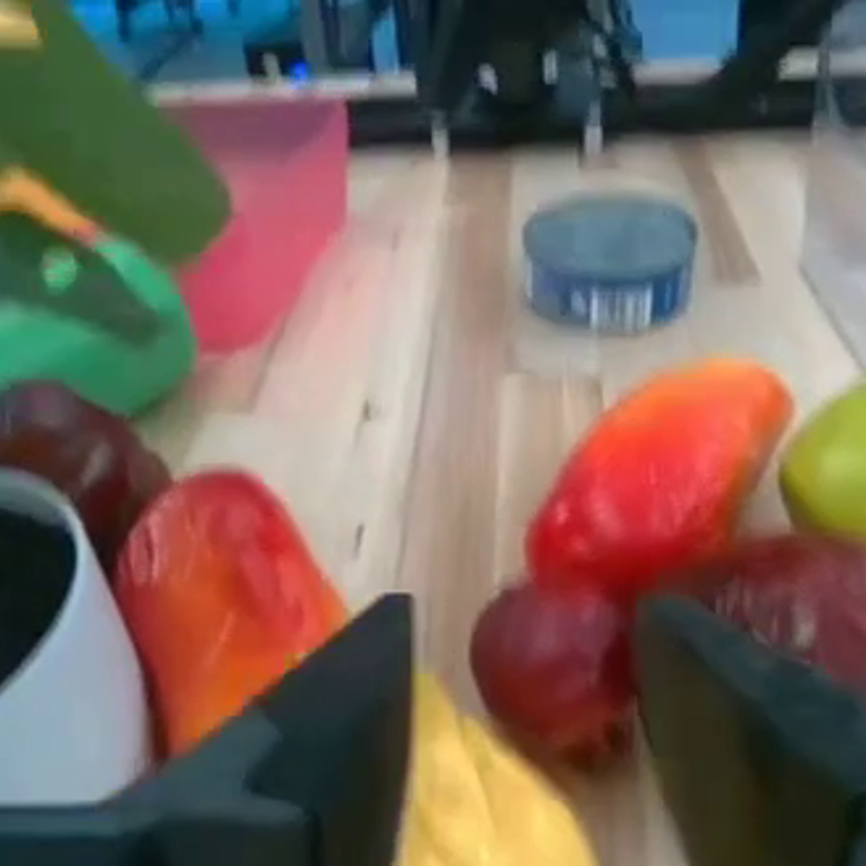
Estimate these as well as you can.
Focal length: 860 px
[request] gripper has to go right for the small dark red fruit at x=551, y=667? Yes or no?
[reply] Yes
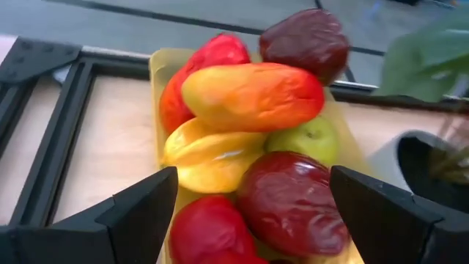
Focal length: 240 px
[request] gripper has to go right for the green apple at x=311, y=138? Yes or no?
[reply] Yes
